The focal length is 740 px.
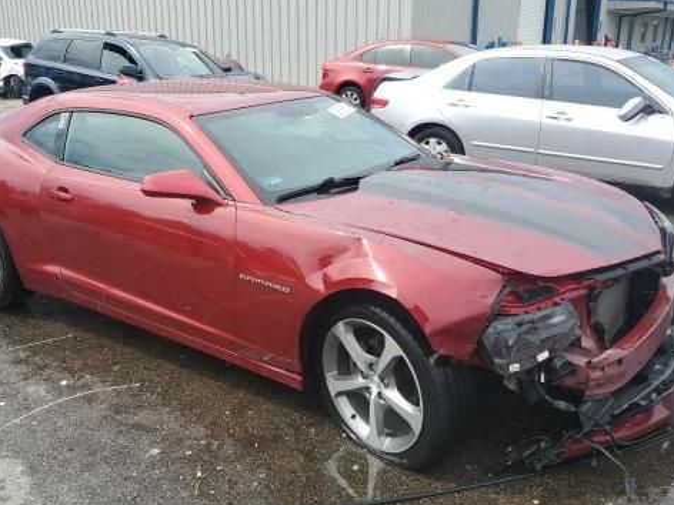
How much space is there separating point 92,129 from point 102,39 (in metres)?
7.51

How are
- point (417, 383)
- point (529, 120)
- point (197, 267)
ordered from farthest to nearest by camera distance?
1. point (529, 120)
2. point (197, 267)
3. point (417, 383)

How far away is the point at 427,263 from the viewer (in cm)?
278

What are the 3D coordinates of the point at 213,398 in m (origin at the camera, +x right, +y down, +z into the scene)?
(-0.61, 0.72, 3.63)

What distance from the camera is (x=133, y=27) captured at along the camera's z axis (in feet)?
67.2

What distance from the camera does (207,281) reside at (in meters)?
3.38

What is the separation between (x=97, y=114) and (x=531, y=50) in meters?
4.77

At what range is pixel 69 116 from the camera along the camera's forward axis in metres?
4.17

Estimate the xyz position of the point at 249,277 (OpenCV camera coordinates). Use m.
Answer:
(-0.38, 0.11, 3.20)

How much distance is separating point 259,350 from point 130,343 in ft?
4.23

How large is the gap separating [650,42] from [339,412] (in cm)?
3964

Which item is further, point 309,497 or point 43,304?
point 43,304

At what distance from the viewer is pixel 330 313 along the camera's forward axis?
3059 millimetres

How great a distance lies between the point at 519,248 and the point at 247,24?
1650 cm

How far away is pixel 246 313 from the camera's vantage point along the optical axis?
3272 mm

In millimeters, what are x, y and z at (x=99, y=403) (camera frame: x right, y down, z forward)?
(-1174, 744, 3601)

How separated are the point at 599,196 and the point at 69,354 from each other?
293 centimetres

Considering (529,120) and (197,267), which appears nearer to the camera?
(197,267)

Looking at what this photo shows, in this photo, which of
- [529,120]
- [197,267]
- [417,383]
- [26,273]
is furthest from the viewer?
[529,120]

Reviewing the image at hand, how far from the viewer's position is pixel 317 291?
2990 mm

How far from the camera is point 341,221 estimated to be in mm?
3078

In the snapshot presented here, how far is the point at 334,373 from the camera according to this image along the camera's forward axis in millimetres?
3190

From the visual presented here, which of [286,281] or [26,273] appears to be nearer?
[286,281]
